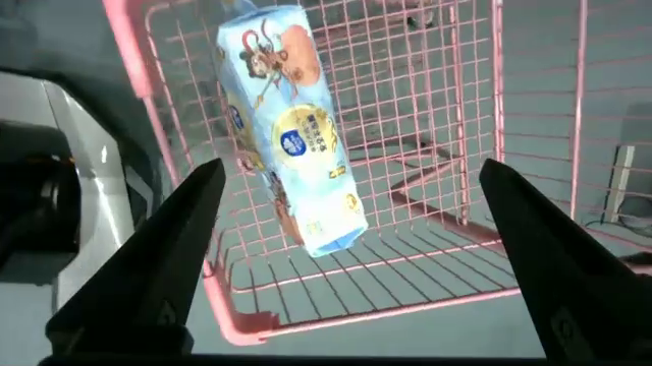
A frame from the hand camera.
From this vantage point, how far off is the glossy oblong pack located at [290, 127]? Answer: about 27.1 cm
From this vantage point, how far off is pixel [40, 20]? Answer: about 75.1 cm
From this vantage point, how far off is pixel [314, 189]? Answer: about 29.0 cm
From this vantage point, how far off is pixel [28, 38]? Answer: about 75.9 cm
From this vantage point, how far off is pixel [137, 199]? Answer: about 81.8 cm
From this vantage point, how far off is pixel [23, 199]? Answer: about 71.3 cm
